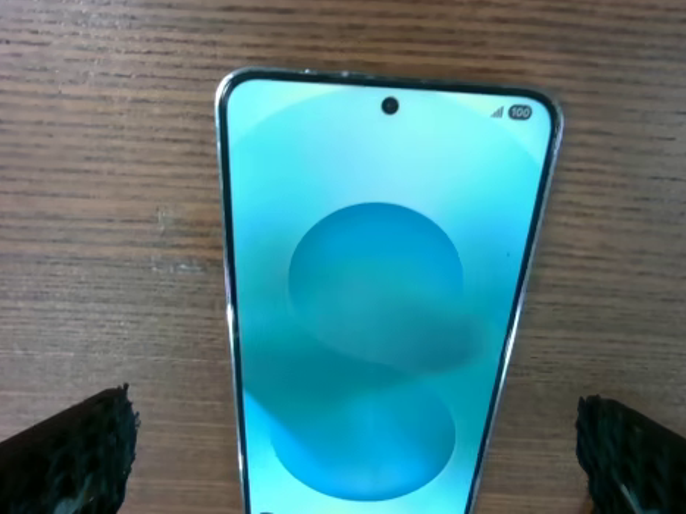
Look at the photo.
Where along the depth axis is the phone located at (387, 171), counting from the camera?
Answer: 10.3 centimeters.
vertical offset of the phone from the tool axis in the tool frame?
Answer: Up: 4.2 centimeters.
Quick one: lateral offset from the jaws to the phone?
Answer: Right: 0.5 centimeters.
